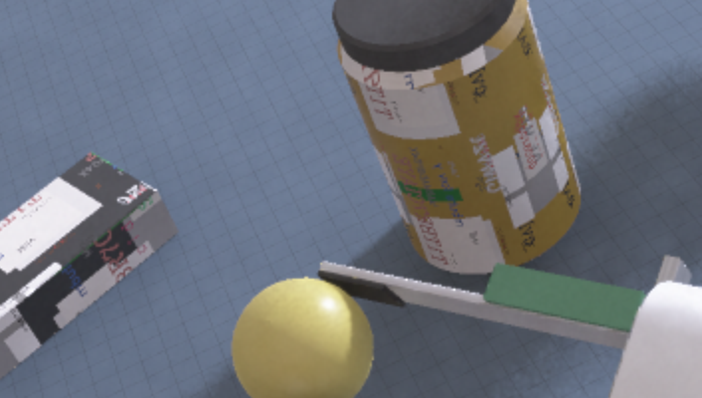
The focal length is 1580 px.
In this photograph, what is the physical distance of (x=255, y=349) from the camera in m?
0.542

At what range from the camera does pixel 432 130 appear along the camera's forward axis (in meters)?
0.684

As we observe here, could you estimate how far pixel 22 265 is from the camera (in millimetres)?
811

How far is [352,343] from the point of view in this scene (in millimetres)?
544

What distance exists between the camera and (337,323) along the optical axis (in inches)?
21.33

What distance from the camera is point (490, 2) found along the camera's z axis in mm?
663

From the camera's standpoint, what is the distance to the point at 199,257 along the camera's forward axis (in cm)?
82.3

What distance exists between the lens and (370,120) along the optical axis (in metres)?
0.703
